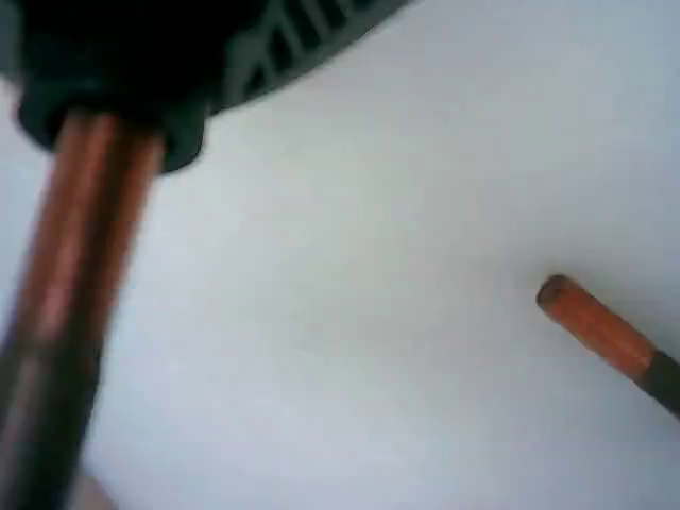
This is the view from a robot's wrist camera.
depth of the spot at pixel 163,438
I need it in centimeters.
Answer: Maybe 19.5 centimeters.
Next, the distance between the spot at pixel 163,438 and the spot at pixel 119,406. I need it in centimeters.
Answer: Roughly 2.2 centimeters.
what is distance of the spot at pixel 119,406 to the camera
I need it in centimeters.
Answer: 19.1 centimeters, roughly.
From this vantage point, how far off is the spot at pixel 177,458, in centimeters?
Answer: 19.6 centimeters from the camera.
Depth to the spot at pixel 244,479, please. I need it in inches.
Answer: Its depth is about 7.9 inches.
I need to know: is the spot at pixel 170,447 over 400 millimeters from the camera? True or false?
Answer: False.
